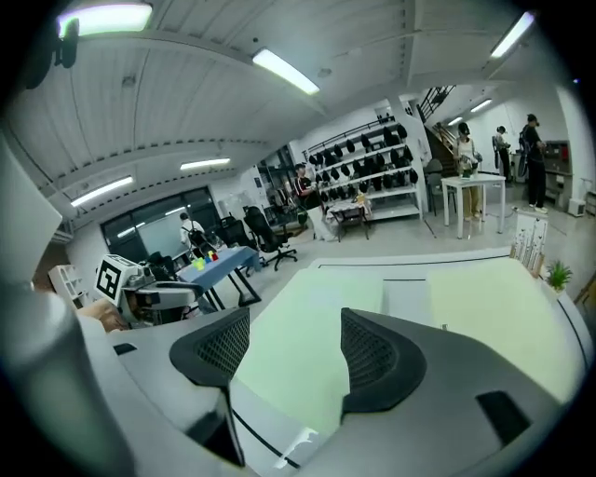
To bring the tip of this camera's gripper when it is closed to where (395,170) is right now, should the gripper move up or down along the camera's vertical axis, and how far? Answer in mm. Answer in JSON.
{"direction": "up", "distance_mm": 1326}

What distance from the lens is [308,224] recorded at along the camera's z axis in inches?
173.92

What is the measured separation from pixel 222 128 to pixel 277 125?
1.40 metres

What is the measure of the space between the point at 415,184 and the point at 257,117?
11.160 feet

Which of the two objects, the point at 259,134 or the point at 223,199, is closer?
the point at 259,134

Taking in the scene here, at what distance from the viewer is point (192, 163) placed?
7.712 ft

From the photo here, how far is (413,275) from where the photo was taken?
0.32 meters

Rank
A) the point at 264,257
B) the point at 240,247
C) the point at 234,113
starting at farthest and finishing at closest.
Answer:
the point at 264,257
the point at 234,113
the point at 240,247

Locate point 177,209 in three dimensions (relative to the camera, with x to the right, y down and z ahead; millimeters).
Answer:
(-3681, -948, 3636)

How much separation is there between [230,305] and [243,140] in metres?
3.72

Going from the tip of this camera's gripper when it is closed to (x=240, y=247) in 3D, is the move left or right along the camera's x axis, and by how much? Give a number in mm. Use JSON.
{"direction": "left", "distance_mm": 608}

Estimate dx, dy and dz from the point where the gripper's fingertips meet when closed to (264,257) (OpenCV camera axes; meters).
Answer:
(-0.650, 0.356, 2.972)

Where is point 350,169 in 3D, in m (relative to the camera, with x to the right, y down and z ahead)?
(1.187, -1.484, 2.681)

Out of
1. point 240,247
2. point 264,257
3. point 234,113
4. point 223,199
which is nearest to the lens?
point 240,247

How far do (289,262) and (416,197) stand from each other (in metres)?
2.90

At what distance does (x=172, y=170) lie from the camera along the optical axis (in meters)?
2.74

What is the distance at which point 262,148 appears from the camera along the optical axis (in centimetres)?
369.0

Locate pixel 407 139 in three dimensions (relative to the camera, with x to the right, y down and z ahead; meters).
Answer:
(2.069, -1.833, 1.841)

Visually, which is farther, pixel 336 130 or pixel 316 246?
pixel 336 130

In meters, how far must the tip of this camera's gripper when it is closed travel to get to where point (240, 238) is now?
2.50

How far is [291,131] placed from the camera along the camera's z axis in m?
3.34

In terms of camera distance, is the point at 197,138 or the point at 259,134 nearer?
the point at 197,138

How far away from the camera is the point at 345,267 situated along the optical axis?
0.48 metres

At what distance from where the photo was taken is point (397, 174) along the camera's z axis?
215.4cm

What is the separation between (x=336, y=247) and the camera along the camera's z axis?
2493 millimetres

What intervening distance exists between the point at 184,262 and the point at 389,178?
18.628 ft

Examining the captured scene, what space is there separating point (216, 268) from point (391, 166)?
3.31 m
